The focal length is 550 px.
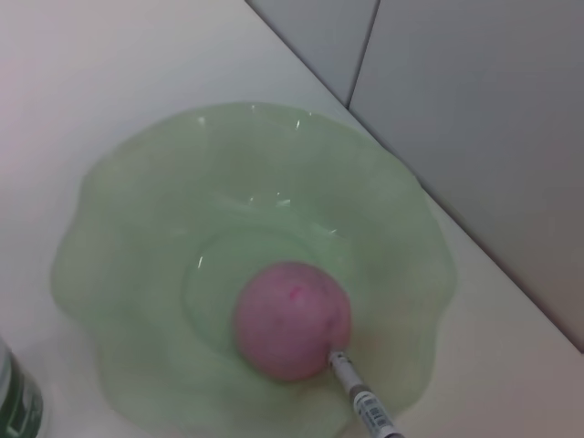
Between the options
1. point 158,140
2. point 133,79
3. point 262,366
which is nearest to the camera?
point 262,366

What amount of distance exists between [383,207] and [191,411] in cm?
16.8

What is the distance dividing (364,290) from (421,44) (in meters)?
0.161

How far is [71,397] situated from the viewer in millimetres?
301

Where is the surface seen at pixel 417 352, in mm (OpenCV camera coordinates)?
(66, 74, 309)

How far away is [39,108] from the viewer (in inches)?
16.14

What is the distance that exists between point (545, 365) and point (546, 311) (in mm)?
37

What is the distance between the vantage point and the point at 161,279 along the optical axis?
1.089ft

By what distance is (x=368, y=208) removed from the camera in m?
0.362

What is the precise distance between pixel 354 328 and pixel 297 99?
202 millimetres

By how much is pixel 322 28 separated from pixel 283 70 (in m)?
0.051

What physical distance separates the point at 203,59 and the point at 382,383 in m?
0.299

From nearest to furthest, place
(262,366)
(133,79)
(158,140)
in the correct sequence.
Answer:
(262,366) < (158,140) < (133,79)

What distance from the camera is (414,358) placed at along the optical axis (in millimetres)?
308

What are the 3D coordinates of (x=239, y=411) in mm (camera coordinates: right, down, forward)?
(-33, 106, 308)

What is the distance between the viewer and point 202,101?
1.432 ft

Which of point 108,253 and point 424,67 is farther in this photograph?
point 424,67

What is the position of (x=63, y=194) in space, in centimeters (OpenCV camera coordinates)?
(-15.7, -1.7, 37.2)

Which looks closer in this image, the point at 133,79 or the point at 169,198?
the point at 169,198

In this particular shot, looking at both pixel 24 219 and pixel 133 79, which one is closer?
pixel 24 219

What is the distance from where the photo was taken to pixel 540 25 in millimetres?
280

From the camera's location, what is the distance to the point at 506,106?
12.58 inches

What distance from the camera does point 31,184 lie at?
14.68 inches
